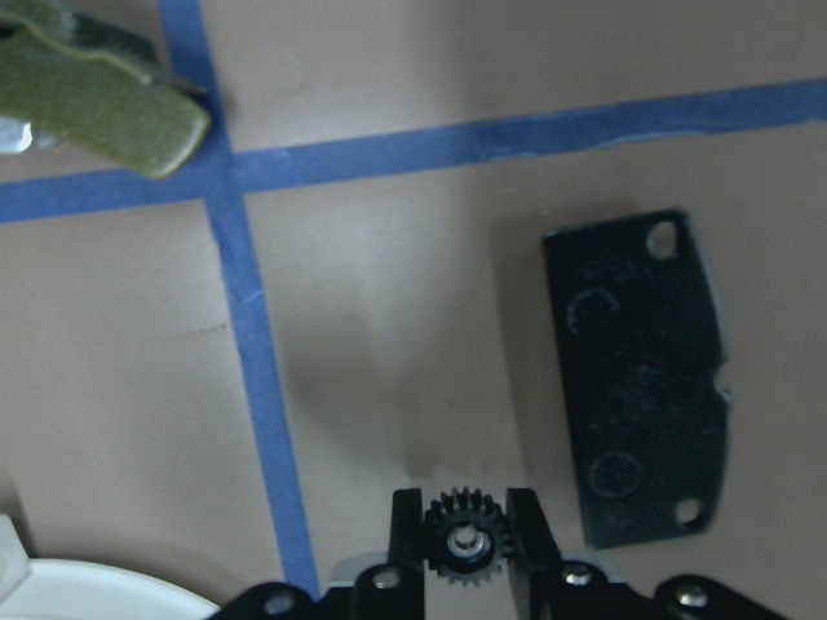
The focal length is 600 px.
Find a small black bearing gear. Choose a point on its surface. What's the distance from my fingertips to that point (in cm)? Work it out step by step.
Where the fingertips would meet: pixel (463, 526), depth: about 16.0 cm
Small black bearing gear: pixel (467, 523), depth: about 14.5 cm
Ahead = object depth - fingertip depth = 14.5 - 16.0 = -1.5 cm
Right of the fingertips: about 0.0 cm
Down from the fingertips: about -0.6 cm
Straight-line distance = sqrt(ahead^2 + right^2 + down^2) = sqrt((-1.5)^2 + 0.0^2 + (-0.6)^2) = 1.6 cm
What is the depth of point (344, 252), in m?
0.154
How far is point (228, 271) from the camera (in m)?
0.156
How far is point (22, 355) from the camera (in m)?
0.162
